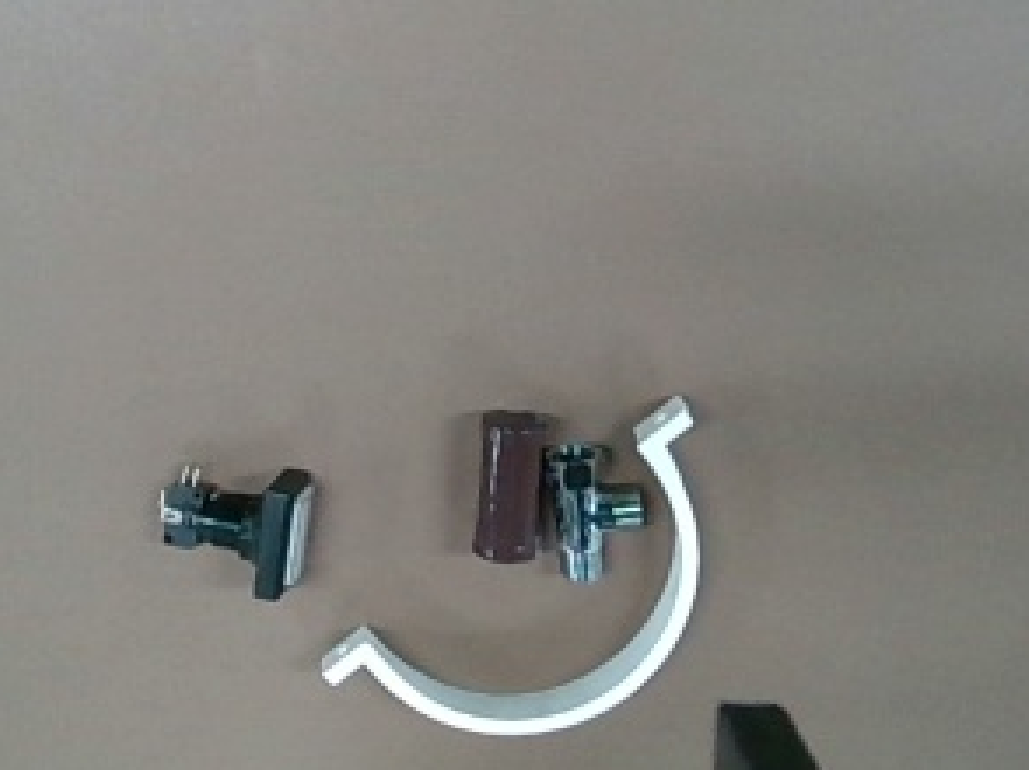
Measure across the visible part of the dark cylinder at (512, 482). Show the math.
True size ≈ 6.5 cm
Edges: (508, 562), (516, 412)
Size in the image = sqrt((516 - 508)^2 + (562 - 412)^2) = 150 px
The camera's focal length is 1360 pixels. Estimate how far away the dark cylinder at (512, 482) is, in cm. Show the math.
Distance from the camera = focal length * true size / size in the image = 1360 * 6.5 / 150 = 58.9 cm
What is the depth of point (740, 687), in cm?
61.4
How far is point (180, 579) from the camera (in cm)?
61.5
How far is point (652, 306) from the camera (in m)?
0.586
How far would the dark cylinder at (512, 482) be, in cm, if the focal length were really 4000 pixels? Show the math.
Distance from the camera = focal length * true size / size in the image = 4000 * 6.5 / 150 = 173.3 cm
